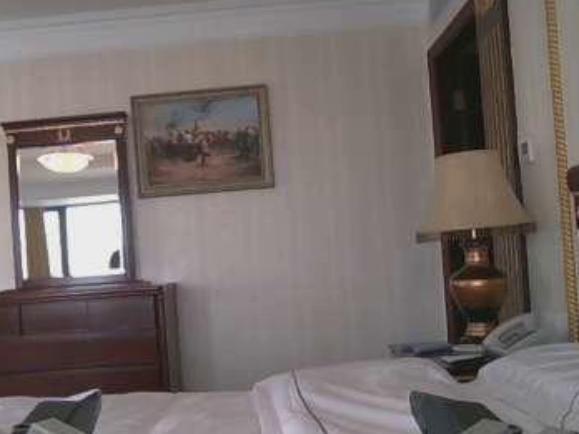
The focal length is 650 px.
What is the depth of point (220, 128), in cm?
375.5
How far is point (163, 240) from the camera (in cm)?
377.4
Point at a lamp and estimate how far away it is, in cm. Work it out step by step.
Position in the image: (473, 200)
Opposite edges: (445, 155), (504, 298)
Size in the image = √((504 − 445)² + (298 − 155)²) = 155 px
Actual size ≈ 57.0 cm
Distance = focal length × actual size / size in the image = 650 × 57.0 / 155 = 239.0 cm
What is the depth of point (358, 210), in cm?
372.3
